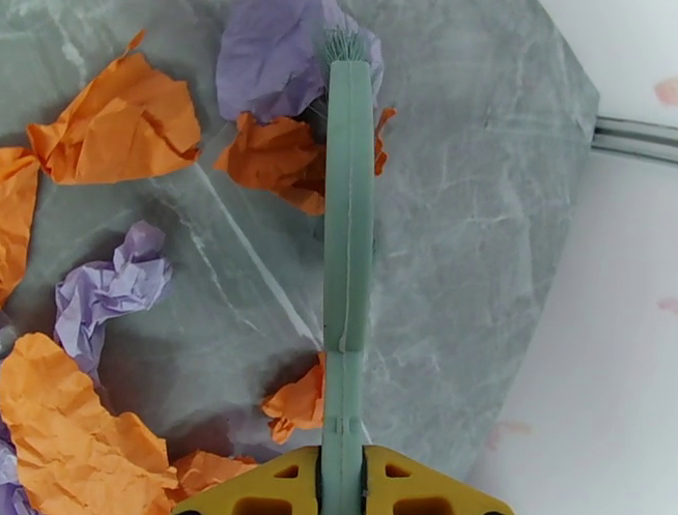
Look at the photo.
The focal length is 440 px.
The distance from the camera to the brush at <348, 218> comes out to 0.084m.
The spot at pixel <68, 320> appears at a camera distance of 0.128m.
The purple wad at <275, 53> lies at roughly 0.149m from the camera.
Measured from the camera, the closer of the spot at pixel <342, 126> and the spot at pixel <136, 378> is the spot at pixel <342, 126>.
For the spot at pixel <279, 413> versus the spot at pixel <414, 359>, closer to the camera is the spot at pixel <279, 413>.
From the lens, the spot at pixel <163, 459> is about 0.144m away.
